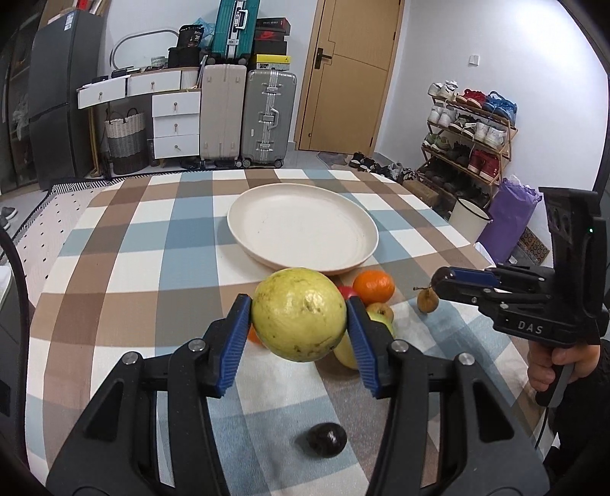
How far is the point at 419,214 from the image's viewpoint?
0.438 m

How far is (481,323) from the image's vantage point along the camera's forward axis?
0.723 feet

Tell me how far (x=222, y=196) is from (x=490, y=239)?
146.0 centimetres

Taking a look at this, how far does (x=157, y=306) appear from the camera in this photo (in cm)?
18.9

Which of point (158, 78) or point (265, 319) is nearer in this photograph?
point (265, 319)

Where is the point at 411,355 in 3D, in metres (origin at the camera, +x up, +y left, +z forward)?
(-0.043, -0.042, 0.071)

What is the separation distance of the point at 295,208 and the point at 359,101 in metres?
2.257

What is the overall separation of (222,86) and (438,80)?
1764mm

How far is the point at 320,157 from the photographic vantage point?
85.48 inches

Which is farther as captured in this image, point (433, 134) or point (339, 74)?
point (339, 74)

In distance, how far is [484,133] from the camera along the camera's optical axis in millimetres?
990

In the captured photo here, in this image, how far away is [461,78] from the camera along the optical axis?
1.169 m

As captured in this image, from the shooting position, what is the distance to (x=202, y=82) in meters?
1.204

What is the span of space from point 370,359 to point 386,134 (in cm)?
267.3

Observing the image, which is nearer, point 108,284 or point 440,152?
point 108,284

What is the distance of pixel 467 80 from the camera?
1.115 meters

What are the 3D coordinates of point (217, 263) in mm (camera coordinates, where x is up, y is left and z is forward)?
(-28, 90, 251)
